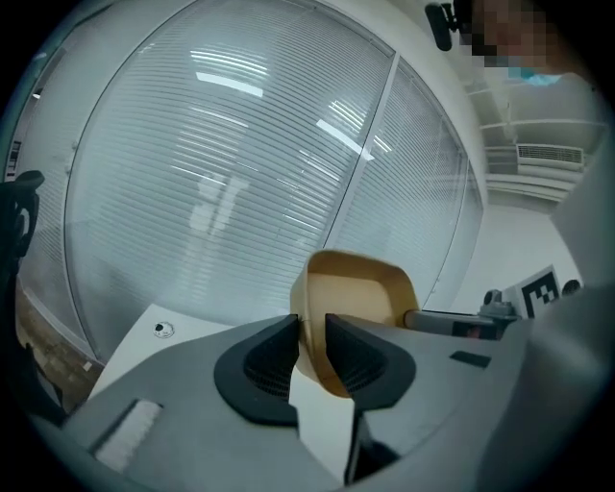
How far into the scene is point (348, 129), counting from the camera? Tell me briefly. The camera's distance to point (348, 129) comes out to 43.6 cm.
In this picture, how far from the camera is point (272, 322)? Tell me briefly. Point (272, 322) has a depth from the camera of 9.2 cm.
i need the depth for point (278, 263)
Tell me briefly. Point (278, 263) appears at a camera distance of 48.6 cm.
